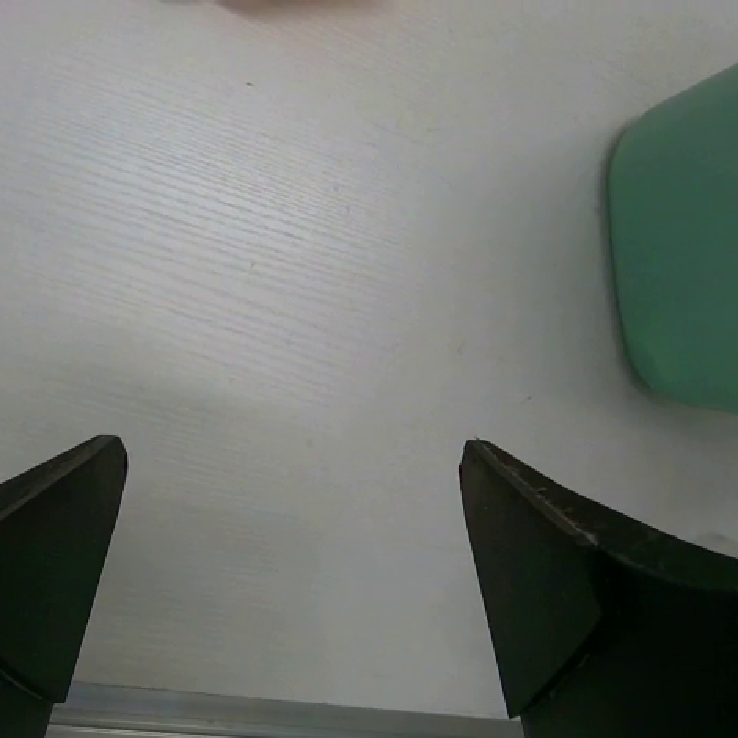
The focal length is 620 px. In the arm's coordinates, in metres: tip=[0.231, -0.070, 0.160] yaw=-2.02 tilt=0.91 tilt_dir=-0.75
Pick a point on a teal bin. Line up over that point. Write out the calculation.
Teal bin: pixel (716, 181)
Where the gripper would land: (192, 409)
Offset right in the image ≈ 0.223 m
Offset up in the image ≈ 0.103 m
Image right, in the arm's axes = (cos(yaw), sin(yaw)) = (cos(-2.02), sin(-2.02)) = (-0.434, -0.901)
Image up, in the arm's axes = (-sin(yaw), cos(yaw)) = (0.901, -0.434)
Move = offset right · image right + offset up · image up = 0.223 · (-0.434, -0.901) + 0.103 · (0.901, -0.434) = (-0.004, -0.246) m
Goal = tip + move = (0.231, -0.070) + (-0.004, -0.246) = (0.227, -0.316) m
Distance to move = √((-0.004)² + (-0.246)²) = 0.246 m
Lined up already (within 0.02 m)? 0.246 ≥ 0.02, so no
